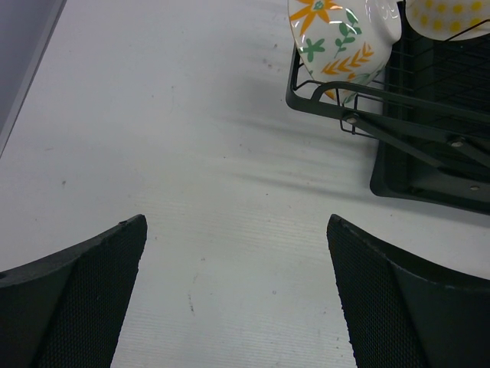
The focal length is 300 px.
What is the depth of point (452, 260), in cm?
39.0
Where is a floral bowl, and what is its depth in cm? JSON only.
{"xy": [336, 47], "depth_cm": 22.5}
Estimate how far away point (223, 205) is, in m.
0.375
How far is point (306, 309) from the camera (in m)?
0.354
